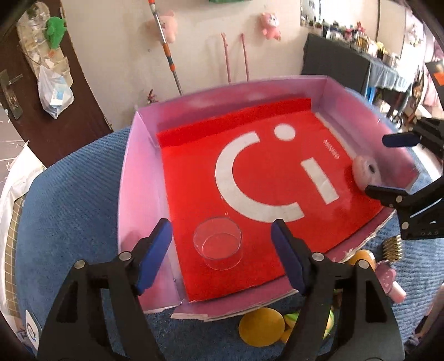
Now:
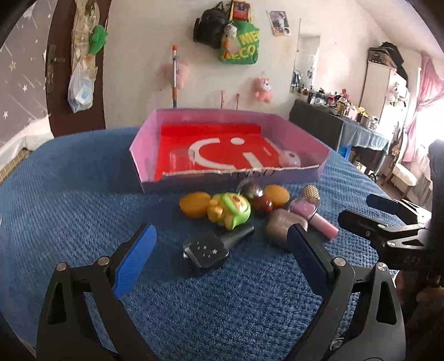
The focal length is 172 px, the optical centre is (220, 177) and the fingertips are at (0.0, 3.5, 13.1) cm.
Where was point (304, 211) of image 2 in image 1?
[385, 288]
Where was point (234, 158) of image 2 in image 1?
[293, 183]
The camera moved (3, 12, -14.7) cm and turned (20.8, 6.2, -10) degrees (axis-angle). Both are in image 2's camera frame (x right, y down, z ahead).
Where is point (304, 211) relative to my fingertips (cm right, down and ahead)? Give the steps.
Same point in image 1: (385, 288)
Lens distortion: too large to triangulate
Depth: about 19.4 cm
Right of the camera: about 10.6 cm
Down from the camera: about 4.3 cm
From the fingertips = (right, down, depth) - fingertips = (10.6, 4.3, 19.4) - (0.0, 3.5, 13.1) = (10.6, 0.8, 6.3) cm
Between the fingers? no
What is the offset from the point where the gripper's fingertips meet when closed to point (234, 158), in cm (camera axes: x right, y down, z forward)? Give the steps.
Same point in image 1: (293, 183)
Lens distortion: small
Corrected for the turn = (293, 183) rotated by (-20.8, -6.2, 10) degrees = (270, 260)
Shift in y = 260 - 158 = 102 px
Pixels from centre = 260 - 177 = 83 px
Depth = (focal length * move down - pixels from centre * move ahead) / shift = (172 * 12 - 83 * (-14.7)) / 102 = (2064 - (-1220.1)) / 102 = 3284.1 / 102 = 32.2 cm
Right of the camera = (x - centre x) * depth / focal length = (234 - 220) * 32.2 / 172 = 2.6 cm
Down from the camera = (y - centre y) * depth / focal length = (158 - 177) * 32.2 / 172 = -3.6 cm
From the fingertips = (right, down, depth) - fingertips = (2.6, -3.6, 32.2) - (0.0, 3.5, 13.1) = (2.6, -7.1, 19.1) cm
Between the fingers? no
